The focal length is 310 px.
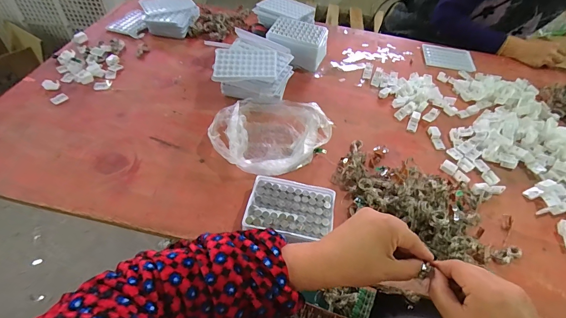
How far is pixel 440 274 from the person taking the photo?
331mm

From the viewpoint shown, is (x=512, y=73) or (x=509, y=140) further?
(x=512, y=73)

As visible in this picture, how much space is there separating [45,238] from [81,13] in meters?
0.856

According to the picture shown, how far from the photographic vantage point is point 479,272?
0.296m

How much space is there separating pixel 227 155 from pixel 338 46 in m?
0.490

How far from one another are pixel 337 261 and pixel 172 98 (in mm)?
505

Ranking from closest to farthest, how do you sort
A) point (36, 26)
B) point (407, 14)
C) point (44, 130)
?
point (44, 130), point (407, 14), point (36, 26)

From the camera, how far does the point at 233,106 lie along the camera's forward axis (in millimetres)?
571

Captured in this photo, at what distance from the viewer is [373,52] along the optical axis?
2.714 feet

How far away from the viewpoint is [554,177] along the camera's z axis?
58.9cm

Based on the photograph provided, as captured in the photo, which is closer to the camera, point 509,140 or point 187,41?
point 509,140

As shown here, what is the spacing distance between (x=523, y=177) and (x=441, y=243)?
291 mm

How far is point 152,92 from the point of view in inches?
26.12

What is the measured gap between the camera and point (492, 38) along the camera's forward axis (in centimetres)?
86.7

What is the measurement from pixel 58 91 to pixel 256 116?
41.1 cm

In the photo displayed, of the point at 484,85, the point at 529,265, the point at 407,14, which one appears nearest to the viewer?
the point at 529,265

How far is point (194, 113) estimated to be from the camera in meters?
0.636

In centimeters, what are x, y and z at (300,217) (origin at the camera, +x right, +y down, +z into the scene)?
(2.6, 8.6, 46.1)

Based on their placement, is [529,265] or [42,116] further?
[42,116]

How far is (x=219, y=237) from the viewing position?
1.071ft

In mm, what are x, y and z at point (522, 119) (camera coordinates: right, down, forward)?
(492, -81, 643)

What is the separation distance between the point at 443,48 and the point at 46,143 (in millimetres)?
952

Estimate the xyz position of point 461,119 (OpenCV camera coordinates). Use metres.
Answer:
(0.388, -0.087, 0.681)
